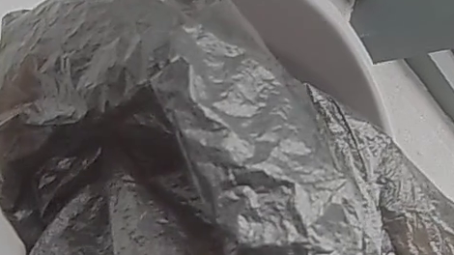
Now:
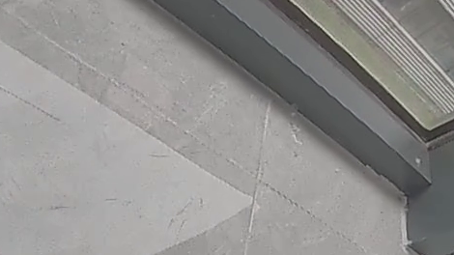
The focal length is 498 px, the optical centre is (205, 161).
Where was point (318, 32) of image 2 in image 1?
out of view
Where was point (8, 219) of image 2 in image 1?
out of view
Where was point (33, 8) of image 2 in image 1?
out of view
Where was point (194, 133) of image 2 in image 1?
out of view
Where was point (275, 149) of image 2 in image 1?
out of view
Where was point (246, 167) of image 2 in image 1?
out of view
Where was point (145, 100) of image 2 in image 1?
out of view
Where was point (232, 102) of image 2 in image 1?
out of view
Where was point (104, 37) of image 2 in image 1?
out of view
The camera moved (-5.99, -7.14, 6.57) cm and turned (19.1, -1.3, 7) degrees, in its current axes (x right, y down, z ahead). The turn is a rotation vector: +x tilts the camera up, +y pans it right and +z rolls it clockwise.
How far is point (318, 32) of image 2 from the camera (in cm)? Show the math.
In image 1: out of view, so can't triangulate
Depth ≈ 56.0 cm
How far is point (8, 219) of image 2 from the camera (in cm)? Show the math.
In image 1: out of view, so can't triangulate
Depth ≈ 31.1 cm
